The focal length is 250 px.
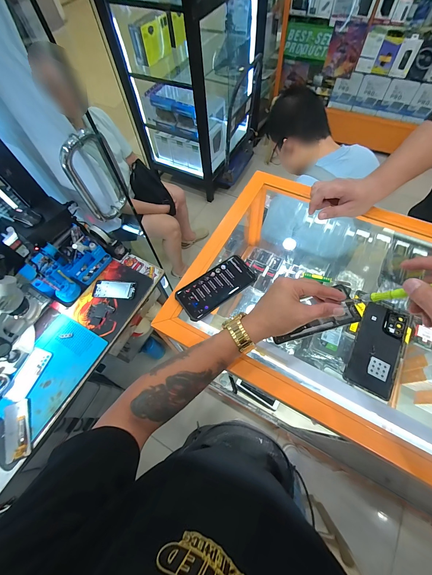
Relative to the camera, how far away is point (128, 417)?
1.122 feet

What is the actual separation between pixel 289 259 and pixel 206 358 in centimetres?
76.1

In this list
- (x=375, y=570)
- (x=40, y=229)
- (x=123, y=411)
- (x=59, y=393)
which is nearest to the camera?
(x=123, y=411)

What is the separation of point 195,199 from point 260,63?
3.336 ft

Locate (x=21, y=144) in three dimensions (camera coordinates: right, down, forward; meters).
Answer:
(-0.689, -0.508, 0.873)

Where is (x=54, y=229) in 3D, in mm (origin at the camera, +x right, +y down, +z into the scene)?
(-576, -208, 881)

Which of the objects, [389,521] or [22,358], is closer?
[22,358]

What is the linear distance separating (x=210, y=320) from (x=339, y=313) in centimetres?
21.1

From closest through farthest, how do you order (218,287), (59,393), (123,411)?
(123,411) < (218,287) < (59,393)

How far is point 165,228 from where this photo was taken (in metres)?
1.41

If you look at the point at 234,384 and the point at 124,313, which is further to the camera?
the point at 234,384

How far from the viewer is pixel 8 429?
718 mm

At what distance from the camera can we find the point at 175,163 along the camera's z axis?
2.03 meters

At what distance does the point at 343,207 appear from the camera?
49.9 centimetres

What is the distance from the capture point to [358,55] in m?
1.70

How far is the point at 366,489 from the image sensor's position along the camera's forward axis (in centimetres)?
117.8

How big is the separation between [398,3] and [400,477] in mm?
2617

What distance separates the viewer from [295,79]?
2.02 m

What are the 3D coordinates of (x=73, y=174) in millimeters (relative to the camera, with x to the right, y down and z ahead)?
(-417, -332, 722)

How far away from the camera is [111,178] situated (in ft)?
2.77

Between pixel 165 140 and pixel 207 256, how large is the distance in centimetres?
177.6

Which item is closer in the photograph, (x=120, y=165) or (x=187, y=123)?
(x=120, y=165)

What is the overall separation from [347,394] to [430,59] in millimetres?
2327
